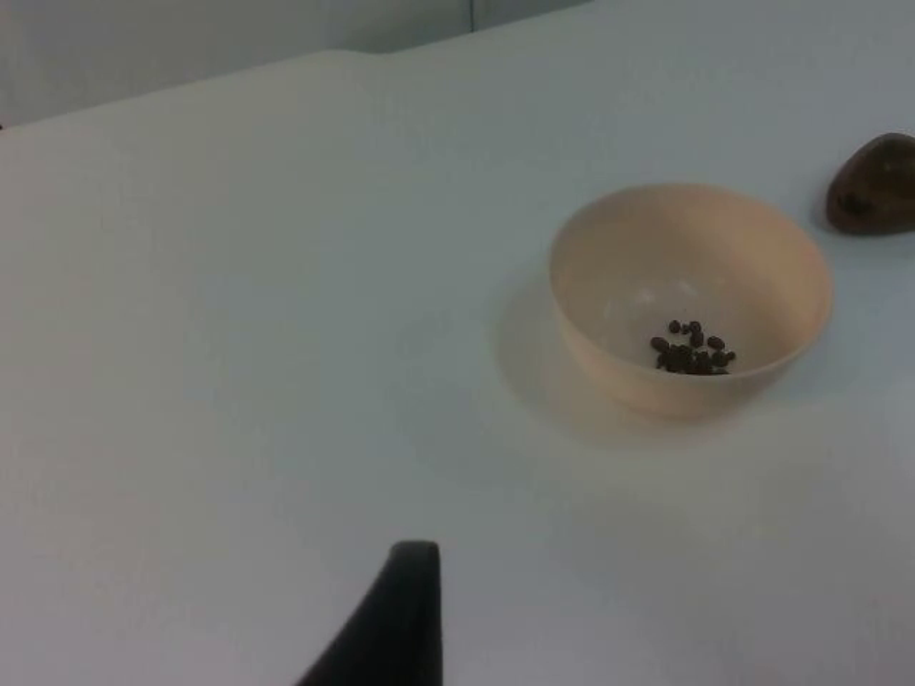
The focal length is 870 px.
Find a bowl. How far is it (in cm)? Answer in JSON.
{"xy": [649, 256], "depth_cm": 52.3}
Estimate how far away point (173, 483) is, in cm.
46.2
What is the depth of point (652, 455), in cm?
46.6
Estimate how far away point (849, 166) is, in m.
0.578
